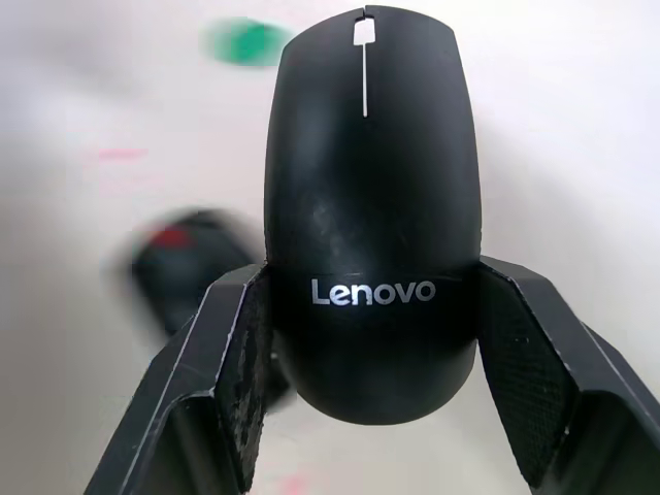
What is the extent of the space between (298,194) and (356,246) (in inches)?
0.71

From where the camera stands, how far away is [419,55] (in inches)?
3.76

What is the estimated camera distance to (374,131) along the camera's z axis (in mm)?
88

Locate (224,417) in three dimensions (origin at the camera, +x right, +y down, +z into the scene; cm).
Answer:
(-1.5, 2.5, 5.8)

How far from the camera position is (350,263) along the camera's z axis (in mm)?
83

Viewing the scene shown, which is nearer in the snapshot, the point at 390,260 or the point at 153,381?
the point at 153,381

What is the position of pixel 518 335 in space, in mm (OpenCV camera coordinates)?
(32, 16, 70)

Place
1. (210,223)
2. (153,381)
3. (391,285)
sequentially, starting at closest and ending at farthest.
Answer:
(153,381) < (391,285) < (210,223)

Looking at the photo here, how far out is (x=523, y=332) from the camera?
6.7 cm

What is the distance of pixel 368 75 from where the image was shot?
9.2cm

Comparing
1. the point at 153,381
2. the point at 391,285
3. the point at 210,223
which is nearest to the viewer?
the point at 153,381

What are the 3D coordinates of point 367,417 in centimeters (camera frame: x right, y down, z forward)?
(0.8, 3.7, 8.7)

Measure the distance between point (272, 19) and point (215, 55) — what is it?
0.055m

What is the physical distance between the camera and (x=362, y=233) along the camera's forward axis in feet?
0.274

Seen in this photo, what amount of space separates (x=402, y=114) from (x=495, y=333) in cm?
5.0

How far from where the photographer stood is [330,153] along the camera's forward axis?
88 millimetres

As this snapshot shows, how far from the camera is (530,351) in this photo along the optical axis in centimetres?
6.5

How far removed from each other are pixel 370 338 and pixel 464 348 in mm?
23

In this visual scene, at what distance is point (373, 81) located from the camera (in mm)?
91

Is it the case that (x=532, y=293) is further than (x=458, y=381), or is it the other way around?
(x=458, y=381)

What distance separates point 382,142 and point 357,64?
0.021 m

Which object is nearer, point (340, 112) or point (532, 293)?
point (532, 293)
